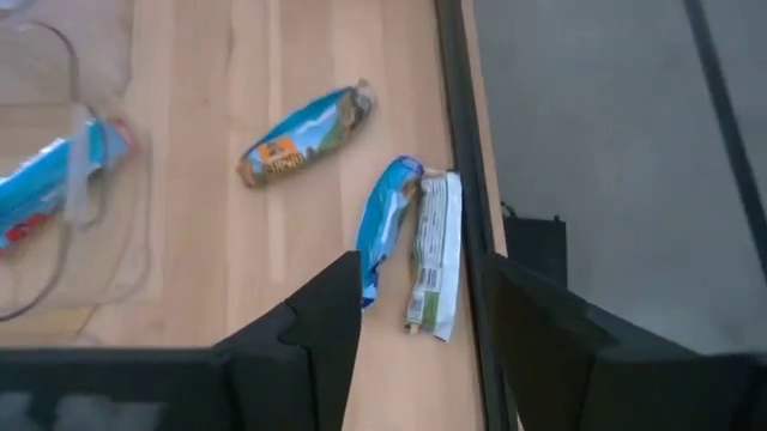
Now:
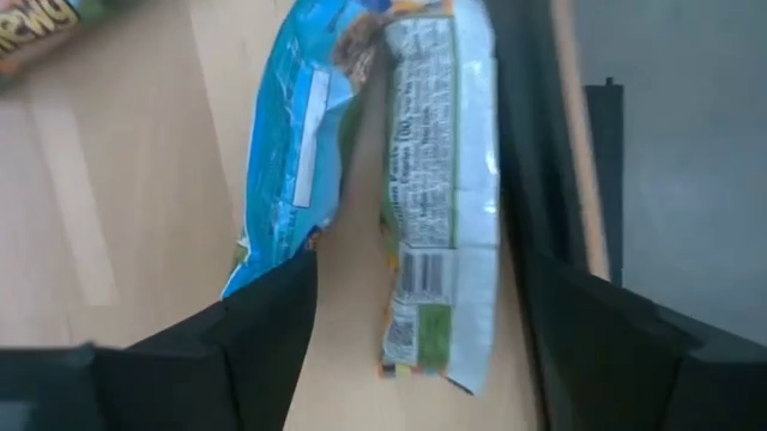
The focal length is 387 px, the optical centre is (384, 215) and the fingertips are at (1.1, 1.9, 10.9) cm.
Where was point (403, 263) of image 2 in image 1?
[420, 272]
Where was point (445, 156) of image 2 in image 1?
[440, 230]
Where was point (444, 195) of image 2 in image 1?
[439, 245]
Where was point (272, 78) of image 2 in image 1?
[376, 194]
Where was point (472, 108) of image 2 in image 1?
[452, 214]
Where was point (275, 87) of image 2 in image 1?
[376, 197]
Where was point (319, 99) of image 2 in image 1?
[394, 204]
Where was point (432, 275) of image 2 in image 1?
[432, 278]
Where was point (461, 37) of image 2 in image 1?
[449, 188]
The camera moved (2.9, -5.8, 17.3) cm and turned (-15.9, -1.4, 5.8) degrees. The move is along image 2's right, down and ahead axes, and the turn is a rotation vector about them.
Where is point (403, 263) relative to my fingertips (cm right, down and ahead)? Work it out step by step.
Same point in image 1: (420, 272)
Lens distortion: small
Corrected for the turn = (420, 272) rotated by (15.9, 1.4, -5.8) degrees = (430, 160)
Parallax in y = 160 - 263 = -103 px
Pixels from centre = 160 - 215 = -55 px
Depth = (focal length · move down - pixels from centre · move ahead) / parallax = (387 · (-5.8) - (-55) · 17.3) / (-103) = (-2244.6 - (-951.5)) / (-103) = -1293.1 / (-103) = 12.6 cm
Right of the camera = (x - centre x) · depth / focal length = (403 - 384) · 12.6 / 387 = 0.6 cm
Down from the camera = (y - centre y) · depth / focal length = (263 - 215) · 12.6 / 387 = 1.6 cm
Offset = (right, down, depth) - fingertips = (0.6, 1.6, 12.6) - (1.1, 1.9, 10.9) = (-0.5, -0.3, 1.7) cm
Between the fingers? no
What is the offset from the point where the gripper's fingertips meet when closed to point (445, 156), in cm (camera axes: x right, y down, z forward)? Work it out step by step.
Same point in image 1: (440, 230)
Lens distortion: small
Corrected for the turn = (440, 230) rotated by (15.9, 1.4, -5.8) degrees = (447, 114)
Parallax in y = 114 - 156 = -42 px
Pixels from centre = 114 - 215 = -101 px
Depth = (focal length · move down - pixels from centre · move ahead) / parallax = (387 · (-5.8) - (-101) · 17.3) / (-42) = (-2244.6 - (-1747.3)) / (-42) = -497.3 / (-42) = 11.8 cm
Right of the camera = (x - centre x) · depth / focal length = (445 - 384) · 11.8 / 387 = 1.9 cm
Down from the camera = (y - centre y) · depth / focal length = (156 - 215) · 11.8 / 387 = -1.8 cm
Offset = (right, down, depth) - fingertips = (1.9, -1.8, 11.8) - (1.1, 1.9, 10.9) = (0.8, -3.7, 0.9) cm
Between the fingers? no
